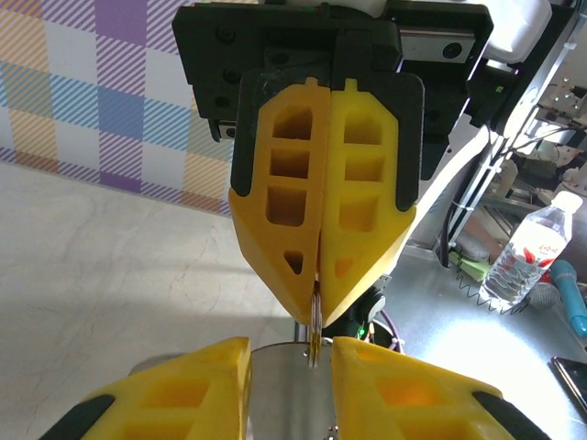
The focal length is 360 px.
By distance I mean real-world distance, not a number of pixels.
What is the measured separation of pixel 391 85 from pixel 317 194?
0.038m

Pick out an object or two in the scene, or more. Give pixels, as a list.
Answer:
- ring [316, 331]

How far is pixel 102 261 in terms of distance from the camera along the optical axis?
52.1 cm

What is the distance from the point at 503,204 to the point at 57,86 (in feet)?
3.878

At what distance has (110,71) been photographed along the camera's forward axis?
651 mm

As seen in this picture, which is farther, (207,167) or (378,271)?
(207,167)

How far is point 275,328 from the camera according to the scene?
0.496 metres

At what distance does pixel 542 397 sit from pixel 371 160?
23.22 inches

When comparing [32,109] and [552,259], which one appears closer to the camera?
[552,259]

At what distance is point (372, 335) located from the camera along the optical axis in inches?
20.68

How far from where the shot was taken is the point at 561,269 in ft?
2.434

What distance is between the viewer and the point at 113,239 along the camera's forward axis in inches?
22.23

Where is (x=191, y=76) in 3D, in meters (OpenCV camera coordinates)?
(-0.034, -0.050, 0.125)

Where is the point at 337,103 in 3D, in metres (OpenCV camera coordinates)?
(0.014, -0.033, 0.100)

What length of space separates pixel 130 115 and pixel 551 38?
65.8 cm

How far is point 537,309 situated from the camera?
679 millimetres

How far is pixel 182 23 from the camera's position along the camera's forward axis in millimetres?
109

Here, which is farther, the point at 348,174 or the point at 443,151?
the point at 443,151
